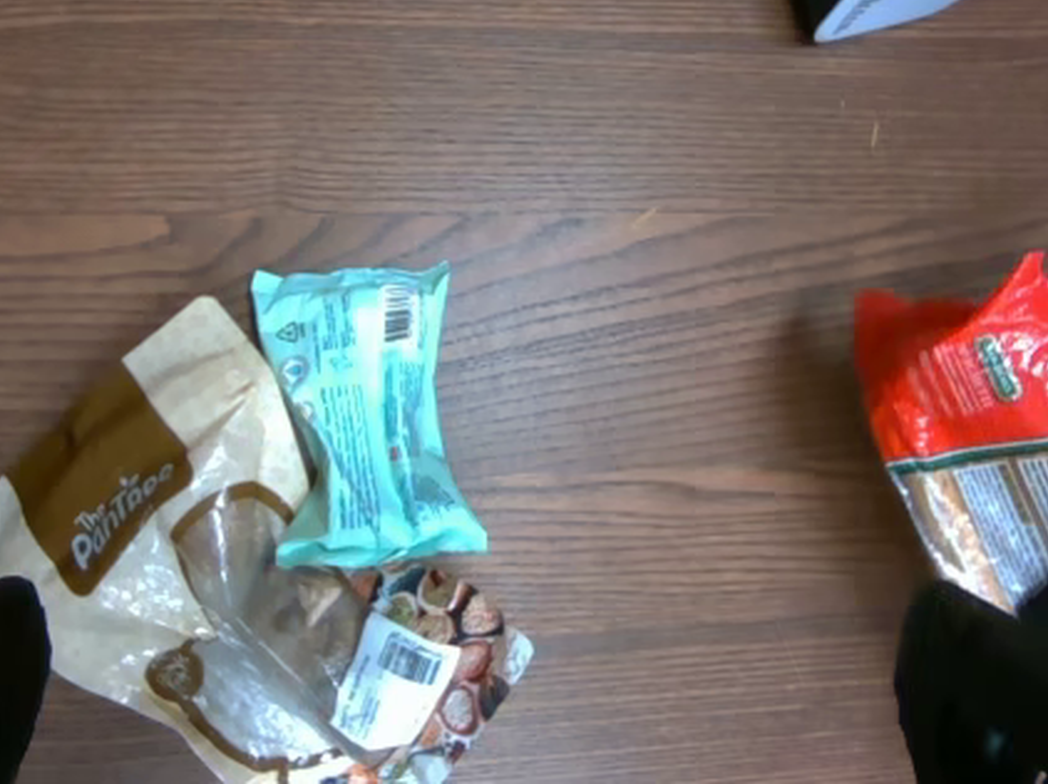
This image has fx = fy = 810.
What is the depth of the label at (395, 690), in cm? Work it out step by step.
Real span ≈ 3.4 cm
Edge pixels: (350, 671), (432, 707)
Apparent span = √((432 - 350)² + (707 - 671)²) = 90 px
Depth = focal length · real span / apparent span = 810 · 3.4 / 90 = 30.6 cm
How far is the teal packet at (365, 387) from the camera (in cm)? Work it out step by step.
Real span ≈ 12.1 cm
Edge pixels: (354, 272), (383, 560)
Apparent span = √((383 - 354)² + (560 - 272)²) = 289 px
Depth = focal length · real span / apparent span = 810 · 12.1 / 289 = 33.9 cm
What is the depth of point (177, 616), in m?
0.31
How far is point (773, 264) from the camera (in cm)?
39.5
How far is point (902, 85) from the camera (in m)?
0.41
